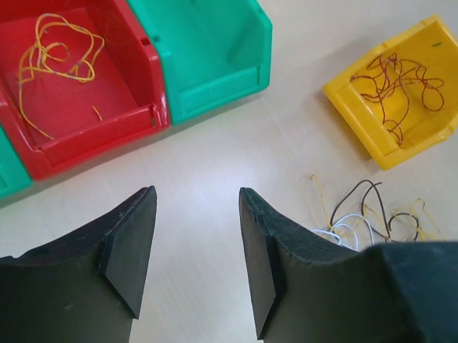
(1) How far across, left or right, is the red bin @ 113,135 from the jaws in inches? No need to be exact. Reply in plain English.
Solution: The horizontal offset in the image from the tool tip to the red bin @ 113,135 is 3 inches to the left.
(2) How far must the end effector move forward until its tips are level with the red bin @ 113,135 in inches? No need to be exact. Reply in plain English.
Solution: Along the tool axis, the red bin @ 113,135 sits beyond the tool tip by 4 inches.
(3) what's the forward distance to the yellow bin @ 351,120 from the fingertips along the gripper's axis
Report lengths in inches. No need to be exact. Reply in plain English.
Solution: The forward offset of the yellow bin @ 351,120 from the gripper's fingertips along the gripper's axis is 7 inches.
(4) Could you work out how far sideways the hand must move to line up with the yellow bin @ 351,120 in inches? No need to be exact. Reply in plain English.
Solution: Measured sideways from the fingers, the position of the yellow bin @ 351,120 is 7 inches to the right.
